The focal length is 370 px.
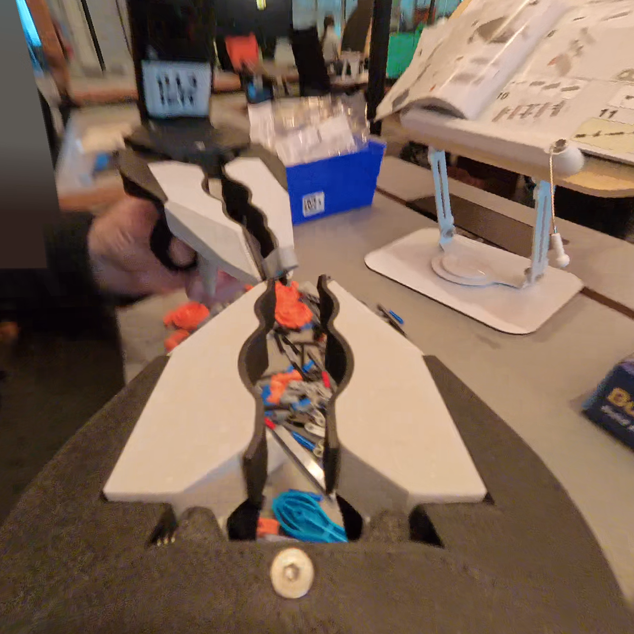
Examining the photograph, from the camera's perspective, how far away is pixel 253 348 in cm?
9.7

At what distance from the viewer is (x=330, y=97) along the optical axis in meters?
0.687

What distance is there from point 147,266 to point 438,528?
24.6 centimetres

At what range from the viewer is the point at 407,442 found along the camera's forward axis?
0.073 meters

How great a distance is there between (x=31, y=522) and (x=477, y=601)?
0.066m

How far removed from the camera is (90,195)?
686mm

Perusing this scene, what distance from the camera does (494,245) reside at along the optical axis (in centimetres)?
55.4

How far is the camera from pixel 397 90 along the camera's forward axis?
1.573ft

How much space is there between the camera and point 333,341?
102 millimetres

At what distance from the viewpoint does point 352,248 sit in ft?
1.810

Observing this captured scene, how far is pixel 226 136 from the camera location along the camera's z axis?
228 mm

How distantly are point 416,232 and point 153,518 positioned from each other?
576 millimetres

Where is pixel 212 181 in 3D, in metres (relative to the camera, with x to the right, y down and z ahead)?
(-0.065, -0.084, 0.225)

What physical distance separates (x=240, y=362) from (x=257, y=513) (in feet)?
0.647

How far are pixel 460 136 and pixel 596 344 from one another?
0.803 feet

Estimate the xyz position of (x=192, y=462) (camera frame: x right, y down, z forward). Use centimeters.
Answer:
(-2.3, 2.7, 6.7)

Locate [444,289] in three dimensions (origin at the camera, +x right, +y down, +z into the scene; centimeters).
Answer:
(15.3, -3.5, 45.5)
